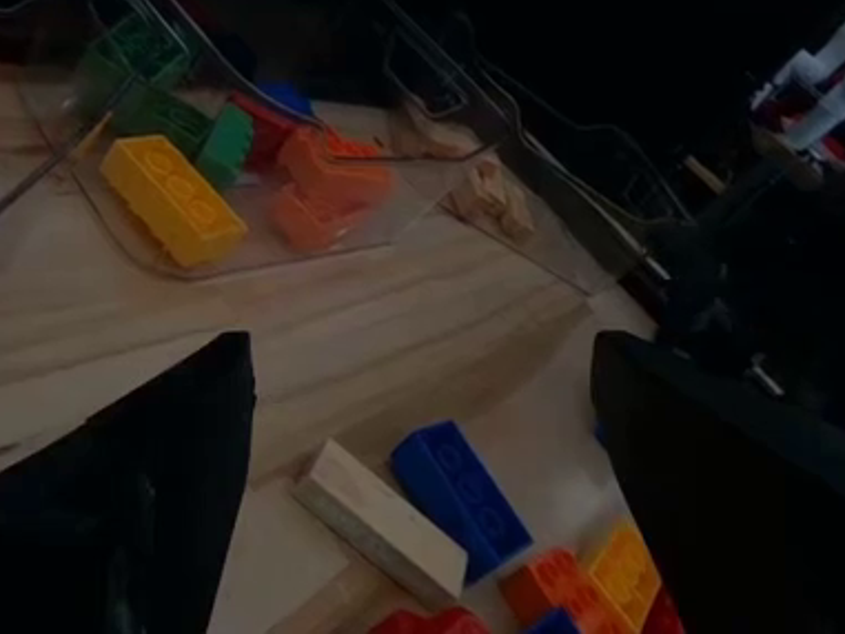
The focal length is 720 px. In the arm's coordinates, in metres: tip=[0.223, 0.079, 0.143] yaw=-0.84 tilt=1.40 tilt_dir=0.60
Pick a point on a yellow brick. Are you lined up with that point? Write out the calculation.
Yellow brick: at (174, 198)
Going straight down, the gripper lands: below the image
Error right in the image ≈ -0.028 m
Error up in the image ≈ 0.212 m
Image right, in the arm's axes = (cos(yaw), sin(yaw)) = (cos(-0.84), sin(-0.84)) = (0.667, -0.745)
Image up, in the arm's axes = (-sin(yaw), cos(yaw)) = (0.745, 0.667)
Move = error right × image right + error up × image up = -0.028 × (0.667, -0.745) + 0.212 × (0.745, 0.667) = (0.139, 0.162) m
New position = tip + move = (0.223, 0.079) + (0.139, 0.162) = (0.362, 0.241) m
Distance to move = √(0.139² + 0.162²) = 0.213 m
Lined up (within 0.02 m)? 0.213 ≥ 0.02, so no
